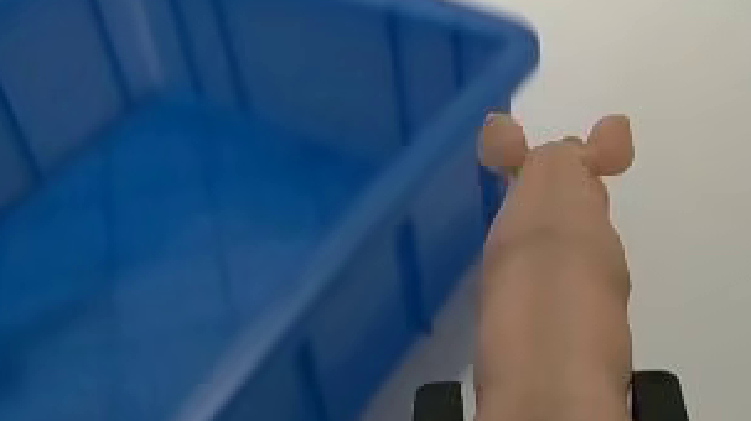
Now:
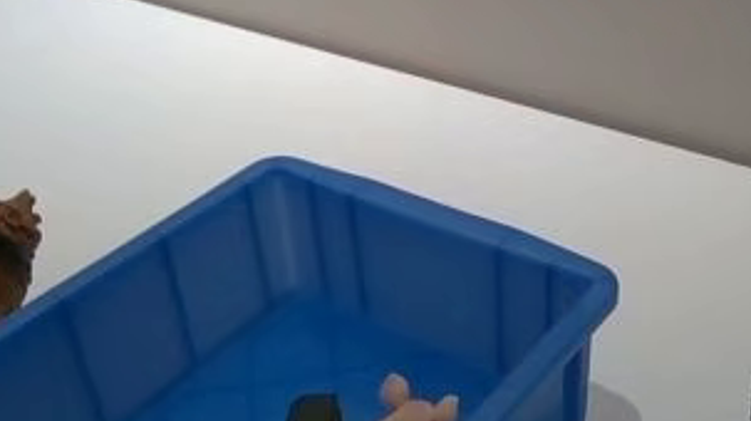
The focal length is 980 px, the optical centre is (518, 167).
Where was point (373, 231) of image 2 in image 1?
[240, 4]
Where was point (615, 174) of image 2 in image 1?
out of view
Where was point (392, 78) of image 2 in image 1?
out of view
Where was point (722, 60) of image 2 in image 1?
out of view
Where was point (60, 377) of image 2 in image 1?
out of view
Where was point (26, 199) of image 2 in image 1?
out of view
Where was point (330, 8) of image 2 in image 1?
out of view
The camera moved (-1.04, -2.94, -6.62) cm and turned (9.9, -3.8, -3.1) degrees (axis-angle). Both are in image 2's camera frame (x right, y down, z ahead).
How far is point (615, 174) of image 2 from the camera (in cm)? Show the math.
In image 1: out of view, so can't triangulate
Depth: about 55.9 cm
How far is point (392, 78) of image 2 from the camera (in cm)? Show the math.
In image 1: out of view, so can't triangulate
Depth: about 66.1 cm
